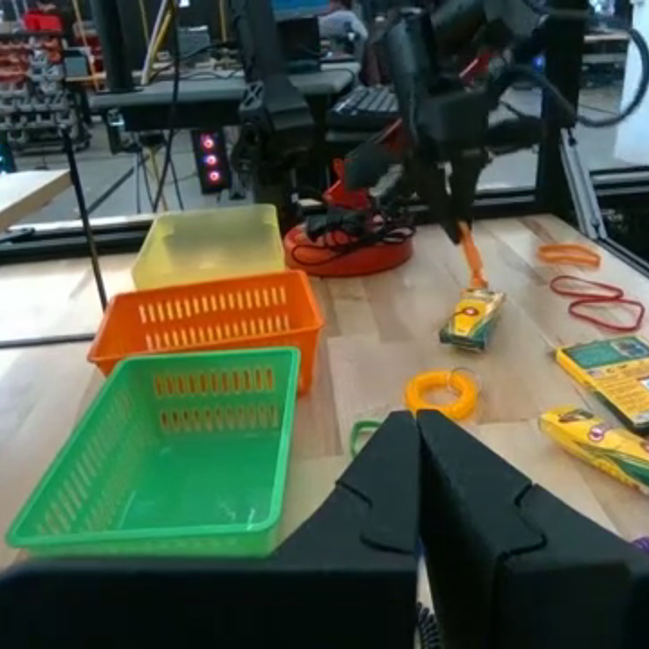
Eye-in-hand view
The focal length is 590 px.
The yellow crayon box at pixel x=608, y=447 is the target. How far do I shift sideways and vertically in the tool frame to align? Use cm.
You'd move 12.2 cm to the right and 11.3 cm down.

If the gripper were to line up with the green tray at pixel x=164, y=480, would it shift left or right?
Easy: left.

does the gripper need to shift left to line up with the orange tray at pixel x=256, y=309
Yes.

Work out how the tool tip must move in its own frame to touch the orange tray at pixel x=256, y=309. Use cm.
In the end effector's own frame, reaching the orange tray at pixel x=256, y=309 takes a move of 9.9 cm to the left, 9.2 cm down and 36.0 cm forward.

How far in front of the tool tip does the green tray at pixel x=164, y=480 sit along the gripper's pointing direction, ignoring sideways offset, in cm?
19.7 cm forward.

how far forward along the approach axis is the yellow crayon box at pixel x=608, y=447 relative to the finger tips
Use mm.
Roughly 180 mm ahead of the tips.

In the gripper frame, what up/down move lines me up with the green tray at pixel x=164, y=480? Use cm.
The TCP, moving up or down in the tool frame to center on the green tray at pixel x=164, y=480, needs to go 14.6 cm down.

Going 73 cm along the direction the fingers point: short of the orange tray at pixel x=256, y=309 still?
No.

